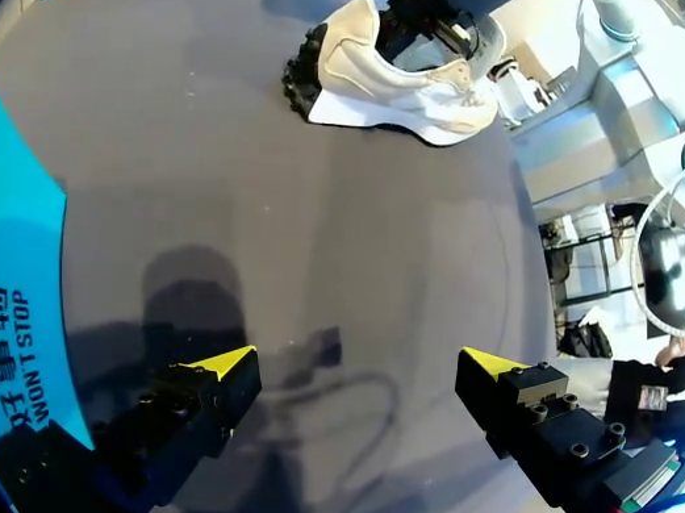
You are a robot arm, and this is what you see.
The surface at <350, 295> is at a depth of 22 centimetres.
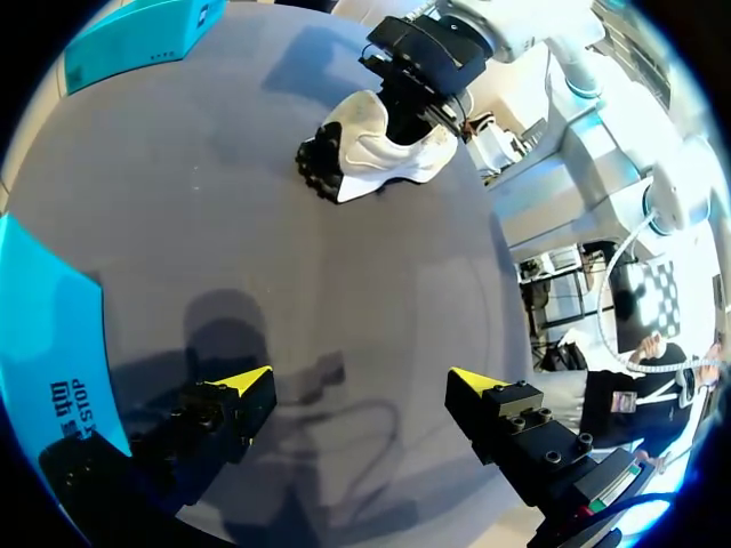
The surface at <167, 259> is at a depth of 16 centimetres.
